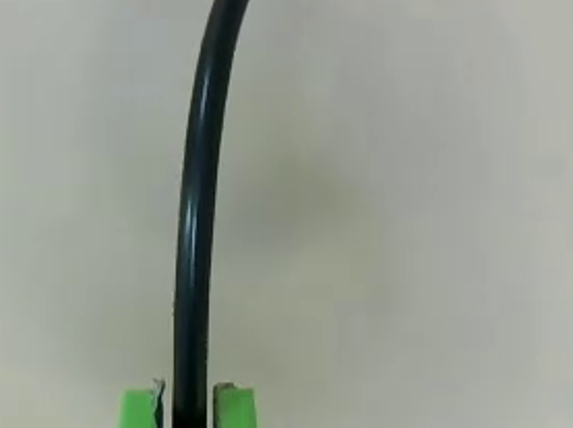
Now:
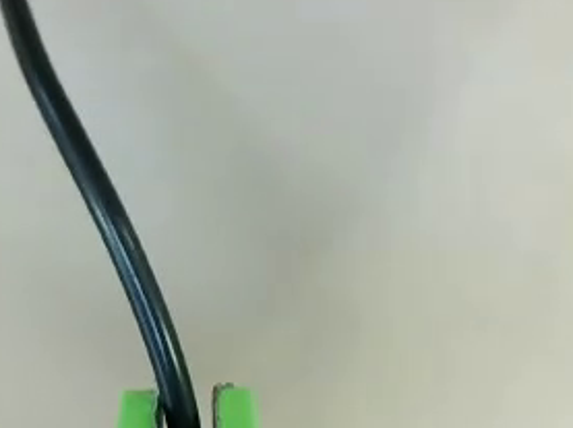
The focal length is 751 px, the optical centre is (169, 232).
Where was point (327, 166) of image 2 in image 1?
out of view
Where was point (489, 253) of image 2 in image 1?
out of view
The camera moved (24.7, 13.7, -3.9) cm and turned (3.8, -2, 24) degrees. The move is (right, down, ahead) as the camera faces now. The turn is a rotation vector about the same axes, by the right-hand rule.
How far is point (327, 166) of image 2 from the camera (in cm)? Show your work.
Match in image 1: out of view, so can't triangulate
Estimated depth ≈ 29.6 cm
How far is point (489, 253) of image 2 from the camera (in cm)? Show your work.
Match in image 1: out of view, so can't triangulate
Estimated depth ≈ 29.6 cm
